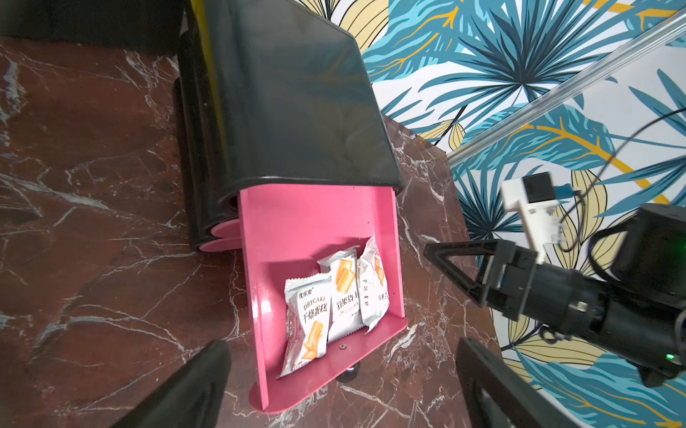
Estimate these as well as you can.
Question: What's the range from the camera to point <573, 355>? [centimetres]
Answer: 55.1

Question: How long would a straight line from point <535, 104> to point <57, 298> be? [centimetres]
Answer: 99.2

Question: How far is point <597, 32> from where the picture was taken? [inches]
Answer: 20.7

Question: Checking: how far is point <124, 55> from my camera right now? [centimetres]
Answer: 30.5

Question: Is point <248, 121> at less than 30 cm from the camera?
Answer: yes

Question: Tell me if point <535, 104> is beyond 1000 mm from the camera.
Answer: no

